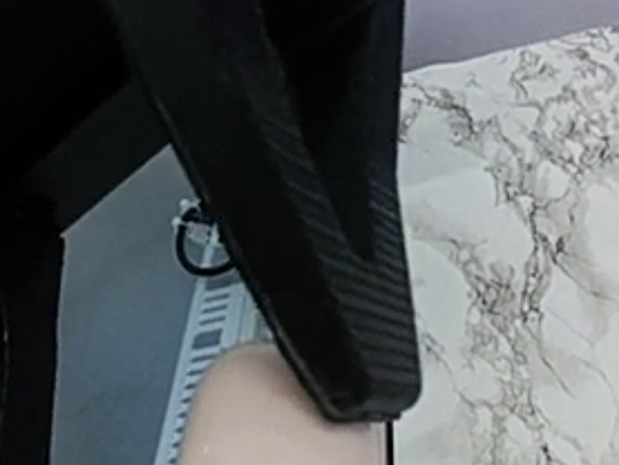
1. Work out how much farther the spot at pixel (456, 126) lies from the camera than the spot at pixel (436, 231) does. [inches]
3.8 in
2. Estimate how far the spot at pixel (550, 101) lies from the spot at pixel (456, 126) in the physical scene. [inches]
3.0 in
3. What's the camera depth reading for the spot at pixel (550, 101)? [inches]
22.3 in
4. Estimate, in the real 3D scene, the distance from the spot at pixel (200, 137) to the spot at pixel (39, 34). [inches]
2.6 in
5. What is the distance between the camera and the spot at pixel (94, 222)? [inches]
25.3 in
6. what is distance of the spot at pixel (200, 137) to the camera
[inches]
2.7 in
